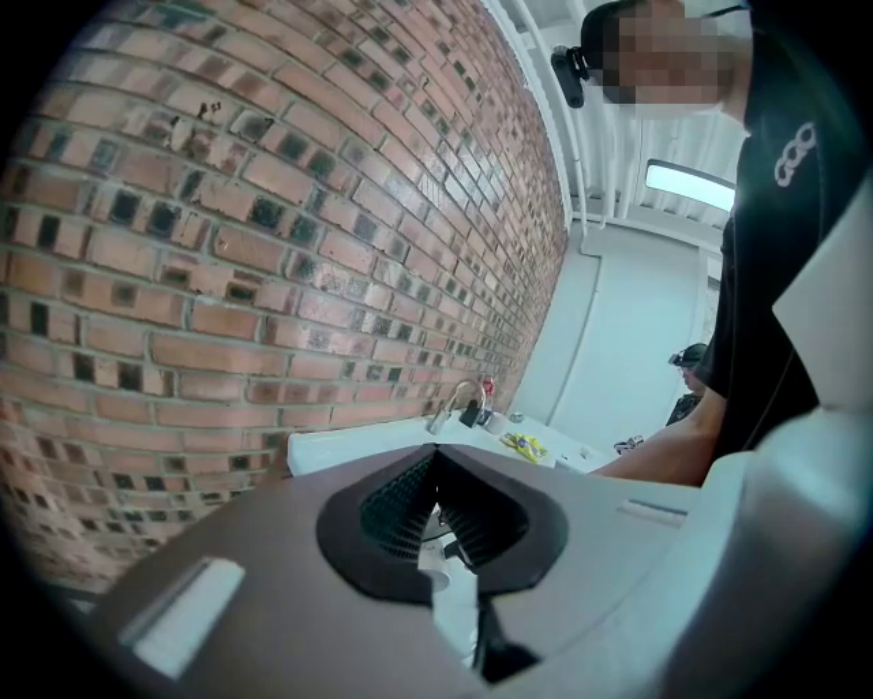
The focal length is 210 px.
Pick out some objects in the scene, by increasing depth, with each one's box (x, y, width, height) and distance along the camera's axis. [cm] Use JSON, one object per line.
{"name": "metal faucet", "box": [427, 380, 59, 54], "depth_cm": 74.5}
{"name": "red bottle", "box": [477, 377, 18, 49], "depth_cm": 103.7}

